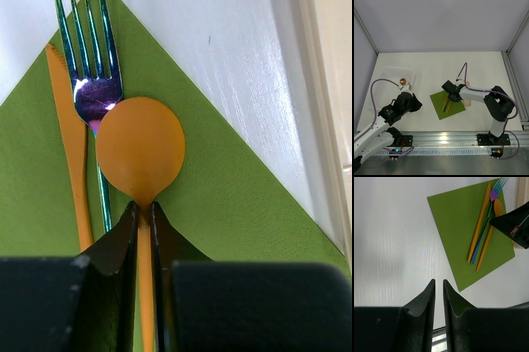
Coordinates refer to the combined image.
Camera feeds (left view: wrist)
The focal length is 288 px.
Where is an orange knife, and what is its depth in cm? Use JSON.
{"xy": [71, 146], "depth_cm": 14.6}
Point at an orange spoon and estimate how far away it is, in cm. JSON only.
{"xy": [139, 150], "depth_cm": 13.1}
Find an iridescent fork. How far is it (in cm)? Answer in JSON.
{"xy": [90, 81], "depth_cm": 13.2}
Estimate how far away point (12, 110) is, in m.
0.148
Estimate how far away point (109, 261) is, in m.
0.076
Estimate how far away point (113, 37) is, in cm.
12.7
